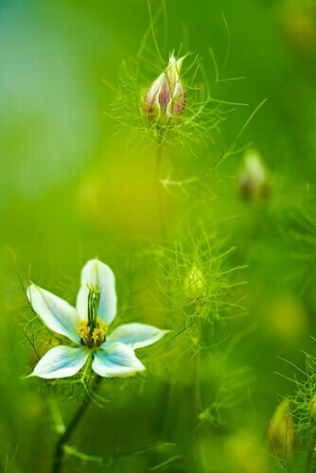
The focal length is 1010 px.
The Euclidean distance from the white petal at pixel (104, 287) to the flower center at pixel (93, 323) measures 14 mm.
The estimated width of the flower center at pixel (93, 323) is 8 mm.
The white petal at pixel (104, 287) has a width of 11 mm.
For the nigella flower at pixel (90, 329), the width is 42 mm.
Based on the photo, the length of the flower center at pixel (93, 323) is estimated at 18 mm.
